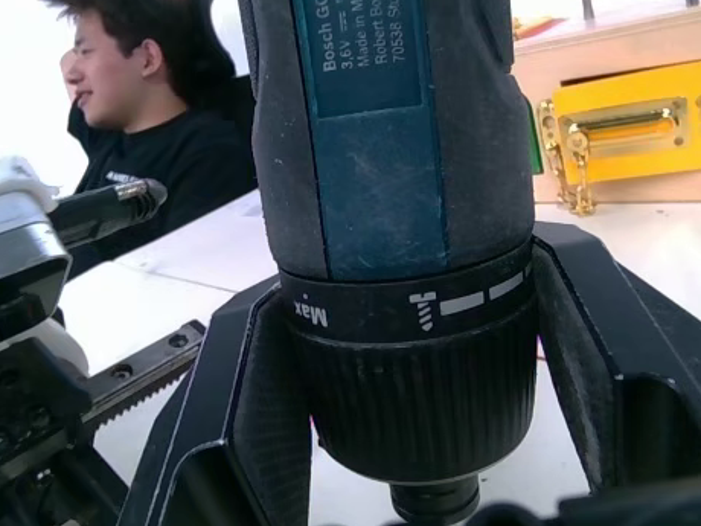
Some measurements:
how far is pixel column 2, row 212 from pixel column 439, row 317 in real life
I'd say 8.4 cm.

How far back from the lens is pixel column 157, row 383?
The depth is 16.6 cm.

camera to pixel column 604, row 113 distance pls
Looks like 35.3 cm.

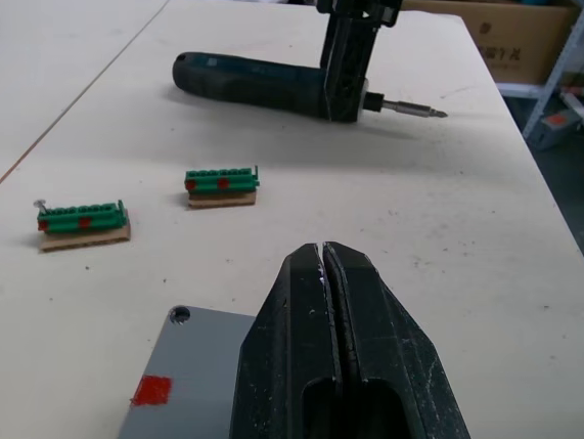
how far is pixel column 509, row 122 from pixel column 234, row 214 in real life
I'd say 26.8 cm.

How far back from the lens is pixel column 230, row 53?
The depth is 42.6 cm.

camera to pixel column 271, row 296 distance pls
Looks like 7.8 cm.

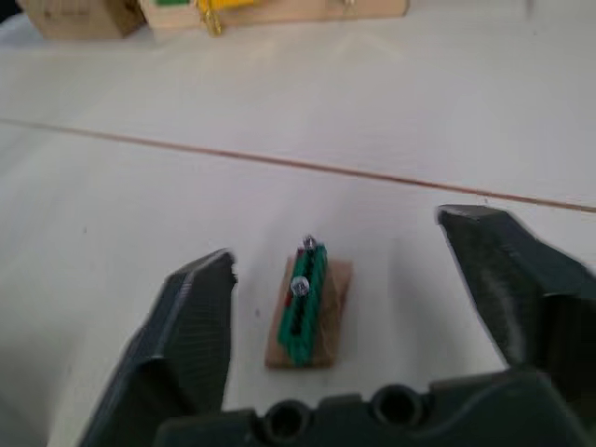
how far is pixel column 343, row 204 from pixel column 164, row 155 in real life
I'd say 12.5 cm.

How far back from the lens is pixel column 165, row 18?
The depth is 37.5 cm.

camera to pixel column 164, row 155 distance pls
Looks like 22.8 cm.

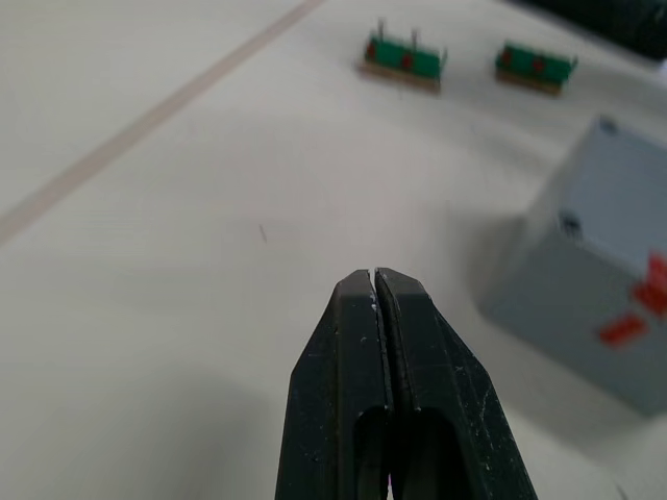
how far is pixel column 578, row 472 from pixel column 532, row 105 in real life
I'd say 21.5 cm.

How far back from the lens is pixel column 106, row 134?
The depth is 20.0 cm.

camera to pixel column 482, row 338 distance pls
Looks like 15.8 cm.

